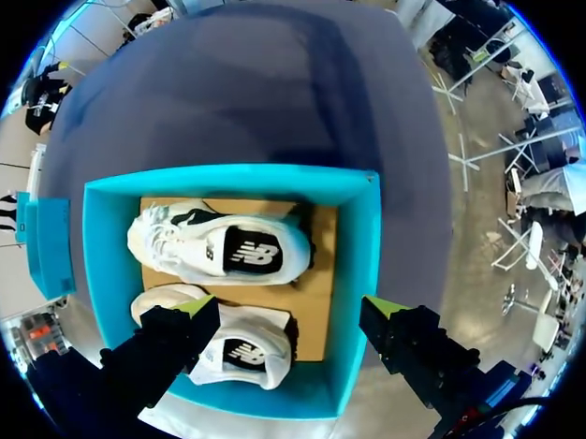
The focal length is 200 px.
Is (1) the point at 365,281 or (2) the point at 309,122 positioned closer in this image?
(1) the point at 365,281

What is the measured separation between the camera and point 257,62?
29.9 centimetres

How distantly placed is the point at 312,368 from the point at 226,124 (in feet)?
1.464

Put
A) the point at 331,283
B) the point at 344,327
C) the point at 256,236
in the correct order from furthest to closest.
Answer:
the point at 331,283 > the point at 256,236 > the point at 344,327

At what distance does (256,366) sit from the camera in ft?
0.726

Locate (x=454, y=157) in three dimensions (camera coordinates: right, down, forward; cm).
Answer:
(117.0, -45.5, 102.8)

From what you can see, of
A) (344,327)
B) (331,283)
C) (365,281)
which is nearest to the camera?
(365,281)

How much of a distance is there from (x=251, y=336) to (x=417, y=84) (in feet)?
1.812

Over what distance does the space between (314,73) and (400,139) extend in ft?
0.650

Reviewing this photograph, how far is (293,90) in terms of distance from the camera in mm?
298

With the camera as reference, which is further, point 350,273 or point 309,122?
point 309,122

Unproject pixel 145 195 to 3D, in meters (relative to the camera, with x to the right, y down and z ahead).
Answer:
(-0.254, -0.044, 0.272)

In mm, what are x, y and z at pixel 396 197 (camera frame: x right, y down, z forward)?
(170, -36, 293)

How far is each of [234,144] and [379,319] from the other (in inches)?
12.19

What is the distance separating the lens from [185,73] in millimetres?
302

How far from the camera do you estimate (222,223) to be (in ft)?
0.650

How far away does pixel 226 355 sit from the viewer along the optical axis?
0.764ft

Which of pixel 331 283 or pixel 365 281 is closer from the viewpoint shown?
pixel 365 281

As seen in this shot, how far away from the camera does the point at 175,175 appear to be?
0.161 m

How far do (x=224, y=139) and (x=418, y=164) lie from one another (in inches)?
13.46

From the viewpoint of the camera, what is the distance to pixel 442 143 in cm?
29.3

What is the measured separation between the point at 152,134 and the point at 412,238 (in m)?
0.532

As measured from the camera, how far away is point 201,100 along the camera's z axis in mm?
300
